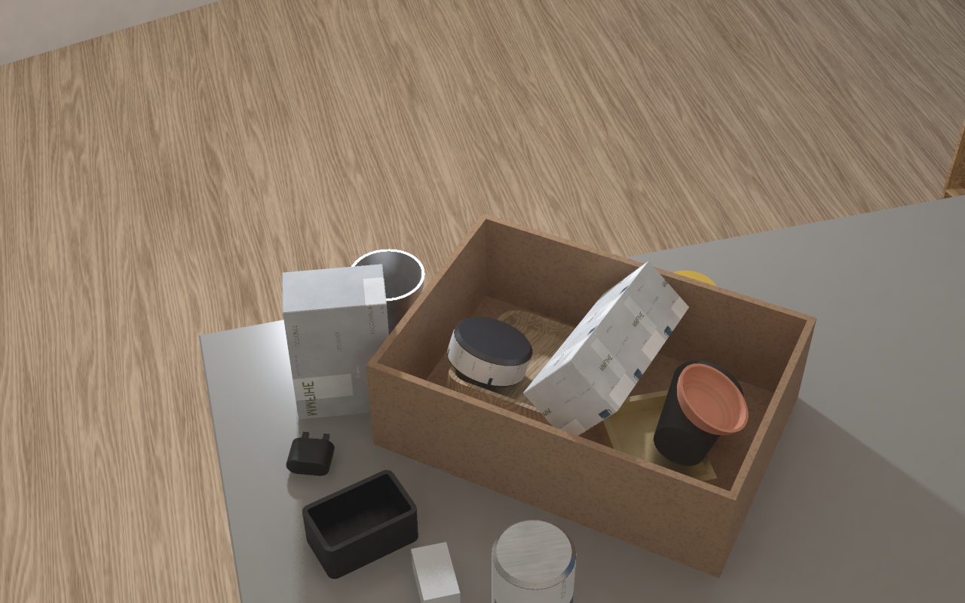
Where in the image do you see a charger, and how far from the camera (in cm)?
(310, 455), 135.5 cm

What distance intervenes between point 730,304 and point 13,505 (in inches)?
64.85

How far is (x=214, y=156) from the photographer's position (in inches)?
129.40

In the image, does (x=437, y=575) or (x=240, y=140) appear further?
(x=240, y=140)

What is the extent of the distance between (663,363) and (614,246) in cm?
158.0

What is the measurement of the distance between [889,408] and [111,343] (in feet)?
6.080

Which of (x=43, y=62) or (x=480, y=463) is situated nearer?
(x=480, y=463)

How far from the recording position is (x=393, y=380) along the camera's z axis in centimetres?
130.7

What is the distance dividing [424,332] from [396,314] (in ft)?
0.148

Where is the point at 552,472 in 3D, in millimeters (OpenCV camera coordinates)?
(68, 165, 1285)

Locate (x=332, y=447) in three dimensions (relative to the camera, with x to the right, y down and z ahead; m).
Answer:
(-0.154, 0.150, 1.371)

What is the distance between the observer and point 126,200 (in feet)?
10.377

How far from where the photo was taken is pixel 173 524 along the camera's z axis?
8.122 ft

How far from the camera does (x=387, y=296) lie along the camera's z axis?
150.6 centimetres

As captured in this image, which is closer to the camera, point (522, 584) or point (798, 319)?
point (522, 584)

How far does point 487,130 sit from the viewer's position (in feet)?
11.030

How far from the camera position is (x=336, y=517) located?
1310 millimetres

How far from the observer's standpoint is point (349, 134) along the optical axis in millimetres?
3350
